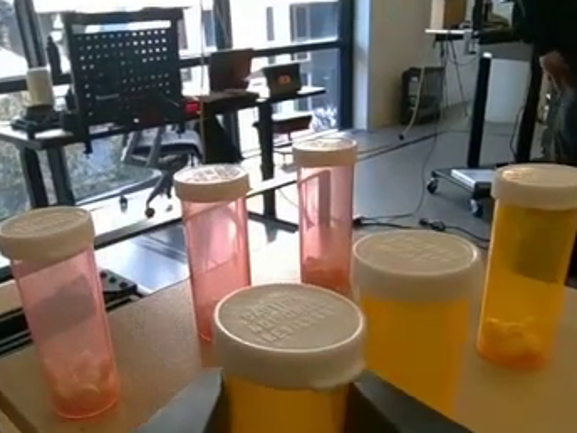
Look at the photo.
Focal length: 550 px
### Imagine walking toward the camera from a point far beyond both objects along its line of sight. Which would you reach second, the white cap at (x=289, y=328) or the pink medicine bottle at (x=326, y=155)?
the white cap

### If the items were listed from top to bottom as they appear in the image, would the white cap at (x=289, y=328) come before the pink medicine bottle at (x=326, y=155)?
no

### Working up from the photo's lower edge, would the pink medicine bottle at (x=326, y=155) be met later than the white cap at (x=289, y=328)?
yes

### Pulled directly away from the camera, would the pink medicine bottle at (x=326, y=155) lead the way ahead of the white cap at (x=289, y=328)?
yes

